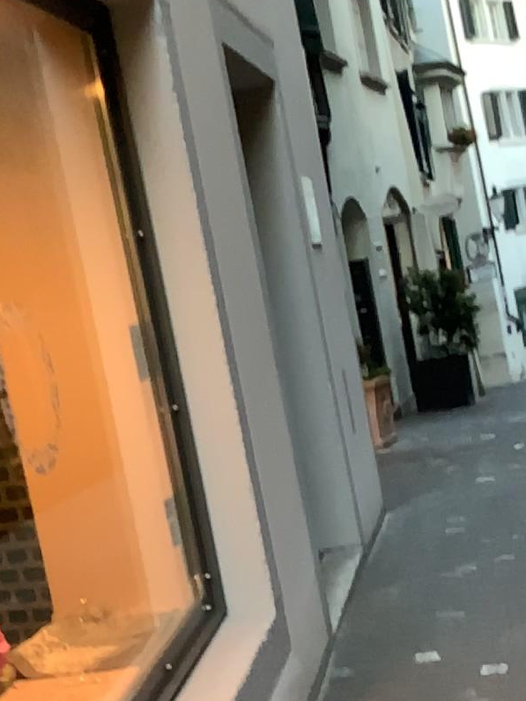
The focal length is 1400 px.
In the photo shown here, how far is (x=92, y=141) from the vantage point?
380 centimetres

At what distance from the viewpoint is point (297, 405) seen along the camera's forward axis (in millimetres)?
4911

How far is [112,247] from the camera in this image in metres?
3.84

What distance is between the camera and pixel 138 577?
12.7ft

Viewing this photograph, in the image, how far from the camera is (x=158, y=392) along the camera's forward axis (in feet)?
12.7

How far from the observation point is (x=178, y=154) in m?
3.86
